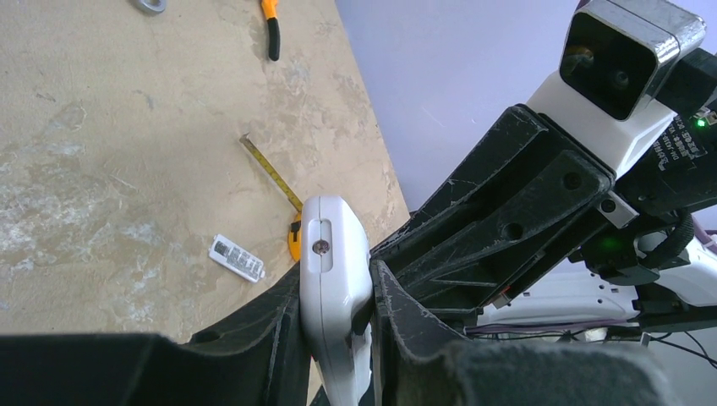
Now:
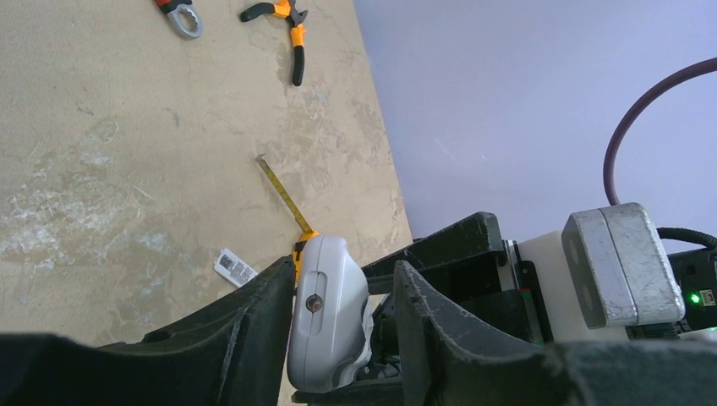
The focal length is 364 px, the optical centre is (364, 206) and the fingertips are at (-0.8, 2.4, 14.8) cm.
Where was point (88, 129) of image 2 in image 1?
[52, 117]
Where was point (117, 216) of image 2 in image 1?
[97, 209]
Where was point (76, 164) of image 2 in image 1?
[43, 156]
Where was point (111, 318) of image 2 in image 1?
[104, 316]
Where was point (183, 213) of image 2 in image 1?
[169, 201]
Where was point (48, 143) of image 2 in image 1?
[8, 134]
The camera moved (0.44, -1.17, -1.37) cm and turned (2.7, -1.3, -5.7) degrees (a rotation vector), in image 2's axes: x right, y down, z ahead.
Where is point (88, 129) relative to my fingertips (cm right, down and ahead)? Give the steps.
Same point in image 1: (52, 117)
Lens distortion: small
With the camera's turn undone = (52, 117) rotated by (-2.7, 1.3, 5.7) degrees = (79, 107)
Shift in y = 107 − 129 = -22 px
Pixels from centre = 107 − 206 = -99 px
Depth = (focal length × move down − pixels from centre × move ahead) / shift = (364 × (-1.17) − (-99) × (-1.37)) / (-22) = (-425.88 − 135.63) / (-22) = -561.51 / (-22) = 25.5 cm
Right of the camera ≈ -19.6 cm
Down from the camera ≈ -5.4 cm
From the fingertips = (right, down, depth) − fingertips = (-19.6, -5.4, 25.5) − (-0.8, 2.4, 14.8) = (-18.8, -7.8, 10.7) cm
Is that point where the fingertips would close? no
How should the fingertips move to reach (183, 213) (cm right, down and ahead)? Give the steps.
Same point in image 1: (169, 201)
Lens distortion: small
With the camera's turn undone = (169, 201) rotated by (-2.7, 1.3, 5.7) degrees = (180, 199)
Shift in y = 199 − 213 = -14 px
Pixels from centre = 199 − 206 = -7 px
Depth = (focal length × move down − pixels from centre × move ahead) / shift = (364 × (-1.17) − (-7) × (-1.37)) / (-14) = (-425.88 − 9.59) / (-14) = -435.47 / (-14) = 31.1 cm
Right of the camera = (x − centre x) × depth / focal length = (183 − 364) × 31.1 / 364 = -15.5 cm
Down from the camera = (y − centre y) × depth / focal length = (213 − 206) × 31.1 / 364 = 0.6 cm
From the fingertips = (right, down, depth) − fingertips = (-15.5, 0.6, 31.1) − (-0.8, 2.4, 14.8) = (-14.7, -1.8, 16.3) cm
Is that point where the fingertips would close? no
